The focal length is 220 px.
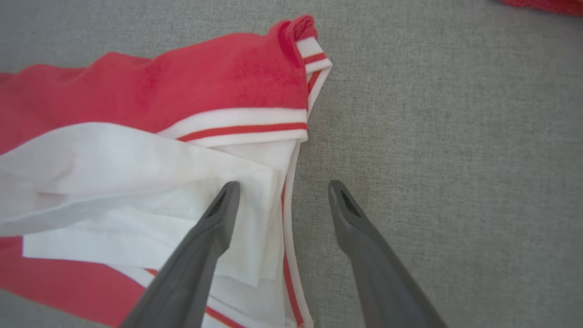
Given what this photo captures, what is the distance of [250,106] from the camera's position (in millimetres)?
104

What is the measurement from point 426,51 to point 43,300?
25.1 cm

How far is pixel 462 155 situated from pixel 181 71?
0.15 meters

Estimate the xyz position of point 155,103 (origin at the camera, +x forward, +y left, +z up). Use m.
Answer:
(0.120, 0.072, 0.032)

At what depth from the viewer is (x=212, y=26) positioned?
135mm

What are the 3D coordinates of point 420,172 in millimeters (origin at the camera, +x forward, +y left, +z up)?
(109, -64, -5)

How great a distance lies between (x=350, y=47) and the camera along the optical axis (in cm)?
12.1

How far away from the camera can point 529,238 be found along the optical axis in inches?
3.93

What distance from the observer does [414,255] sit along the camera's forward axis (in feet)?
0.35

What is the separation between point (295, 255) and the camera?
4.52 inches

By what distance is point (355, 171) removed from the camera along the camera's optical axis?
0.11 m

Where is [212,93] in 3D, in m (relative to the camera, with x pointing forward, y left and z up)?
(0.107, 0.037, 0.033)

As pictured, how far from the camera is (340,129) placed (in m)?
0.12

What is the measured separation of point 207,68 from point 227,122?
32mm

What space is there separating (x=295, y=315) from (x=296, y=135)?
0.288 ft

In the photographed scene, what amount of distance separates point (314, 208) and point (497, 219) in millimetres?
87

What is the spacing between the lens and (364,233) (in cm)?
7.3

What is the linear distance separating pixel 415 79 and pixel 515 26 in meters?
0.06

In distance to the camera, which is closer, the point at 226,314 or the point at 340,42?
the point at 226,314
